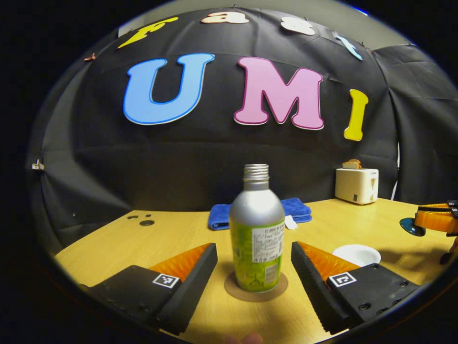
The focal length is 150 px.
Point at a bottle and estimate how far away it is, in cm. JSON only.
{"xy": [256, 215], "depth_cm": 14.6}
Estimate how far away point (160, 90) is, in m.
0.369
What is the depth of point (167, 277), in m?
0.065
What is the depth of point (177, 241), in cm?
31.2
